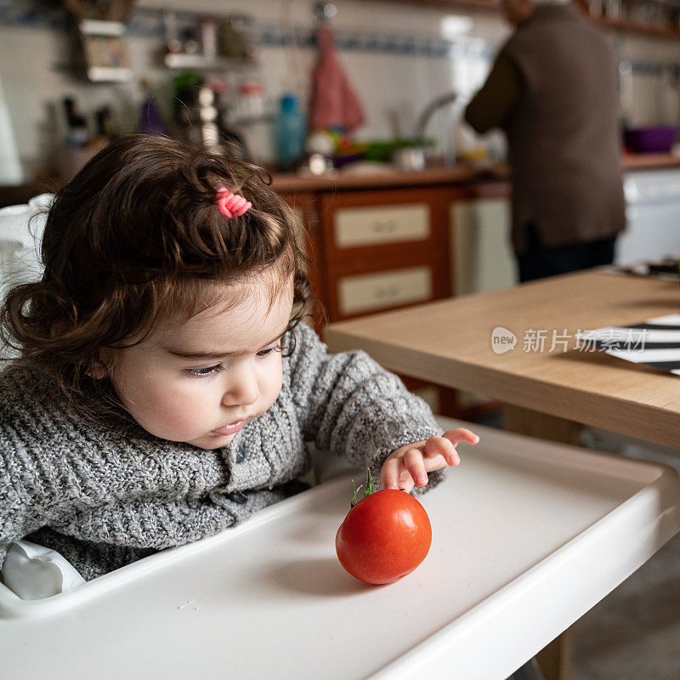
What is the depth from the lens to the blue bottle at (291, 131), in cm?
272.3
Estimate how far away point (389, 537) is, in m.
0.513
